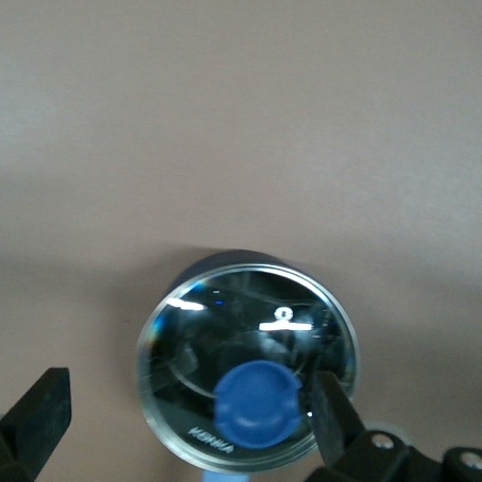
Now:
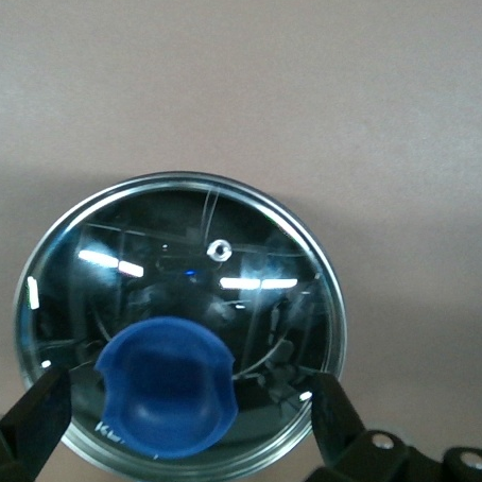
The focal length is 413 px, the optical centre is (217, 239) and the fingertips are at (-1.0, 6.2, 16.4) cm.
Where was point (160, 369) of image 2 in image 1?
[254, 392]
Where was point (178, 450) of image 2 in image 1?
[264, 443]
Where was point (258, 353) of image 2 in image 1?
[308, 379]
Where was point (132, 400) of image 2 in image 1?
[235, 412]
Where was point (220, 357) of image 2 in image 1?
[292, 385]
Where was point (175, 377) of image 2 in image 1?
[263, 397]
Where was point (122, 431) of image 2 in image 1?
[230, 431]
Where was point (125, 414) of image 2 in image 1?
[231, 421]
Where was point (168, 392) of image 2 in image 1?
[257, 407]
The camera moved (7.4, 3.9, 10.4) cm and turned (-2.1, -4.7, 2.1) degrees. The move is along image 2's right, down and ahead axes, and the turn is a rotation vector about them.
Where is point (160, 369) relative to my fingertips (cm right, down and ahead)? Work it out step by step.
In image 1: (254, 392)
Lens distortion: small
Corrected for the turn = (254, 392) rotated by (2.1, 4.7, -2.1) degrees = (293, 375)
Parallax in x = 293 - 160 = 133 px
Pixels from centre = 293 - 217 = 76 px
Depth = (focal length * move right - pixels from centre * move ahead) / parallax = (413 * 7.4 - 76 * 10.4) / 133 = (3056.2 - 790.4) / 133 = 2265.8 / 133 = 17.0 cm
Right of the camera = (x - centre x) * depth / focal length = (160 - 217) * 17.0 / 413 = -2.3 cm
Down from the camera = (y - centre y) * depth / focal length = (369 - 239) * 17.0 / 413 = 5.4 cm
From the fingertips = (right, down, depth) - fingertips = (-2.3, 5.4, 17.0) - (-1.0, 6.2, 16.4) = (-1.3, -0.8, 0.6) cm
Between the fingers? maybe
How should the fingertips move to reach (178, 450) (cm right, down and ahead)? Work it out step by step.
In image 1: (264, 443)
Lens distortion: small
Corrected for the turn = (264, 443) rotated by (2.1, 4.7, -2.1) degrees = (305, 425)
Parallax in x = 305 - 178 = 127 px
Pixels from centre = 305 - 217 = 88 px
Depth = (focal length * move right - pixels from centre * move ahead) / parallax = (413 * 7.4 - 88 * 10.4) / 127 = (3056.2 - 915.2) / 127 = 2141 / 127 = 16.9 cm
Right of the camera = (x - centre x) * depth / focal length = (178 - 217) * 16.9 / 413 = -1.6 cm
Down from the camera = (y - centre y) * depth / focal length = (450 - 239) * 16.9 / 413 = 8.6 cm
From the fingertips = (right, down, depth) - fingertips = (-1.6, 8.6, 16.9) - (-1.0, 6.2, 16.4) = (-0.6, 2.4, 0.5) cm
Between the fingers? no
